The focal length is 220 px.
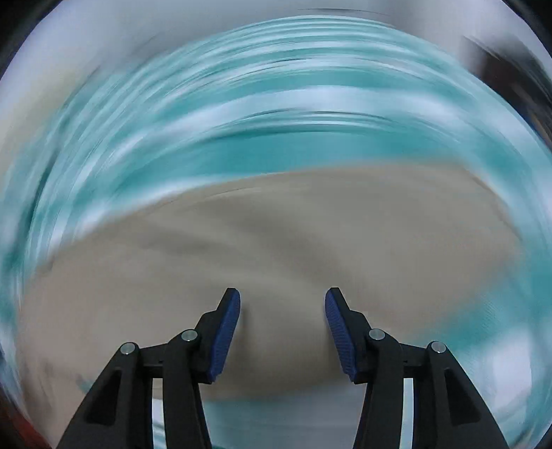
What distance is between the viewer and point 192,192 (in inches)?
8.77

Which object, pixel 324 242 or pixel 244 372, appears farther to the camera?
pixel 324 242

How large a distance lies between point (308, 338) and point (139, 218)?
0.743 ft

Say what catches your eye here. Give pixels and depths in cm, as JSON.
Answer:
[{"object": "bedspread", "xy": [278, 119], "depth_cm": 25.6}, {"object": "pants", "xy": [278, 242], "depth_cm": 17.5}]

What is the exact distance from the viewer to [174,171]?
0.25 metres

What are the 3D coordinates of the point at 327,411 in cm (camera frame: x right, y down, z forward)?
(3.4, 12.5, 10.2)

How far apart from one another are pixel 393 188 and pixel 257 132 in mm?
168

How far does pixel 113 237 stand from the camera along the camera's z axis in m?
0.22

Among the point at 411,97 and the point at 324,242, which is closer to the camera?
the point at 324,242

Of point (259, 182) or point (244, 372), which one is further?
point (259, 182)

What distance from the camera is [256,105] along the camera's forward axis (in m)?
0.29

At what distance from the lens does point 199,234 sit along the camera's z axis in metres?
0.19

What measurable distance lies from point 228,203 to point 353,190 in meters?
0.12

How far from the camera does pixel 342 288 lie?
146 millimetres

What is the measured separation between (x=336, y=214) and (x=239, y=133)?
6.50 inches

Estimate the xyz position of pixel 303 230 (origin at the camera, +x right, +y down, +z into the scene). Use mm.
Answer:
(22, 5, 176)

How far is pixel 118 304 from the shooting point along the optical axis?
0.17 meters

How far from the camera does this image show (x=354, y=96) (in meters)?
0.26
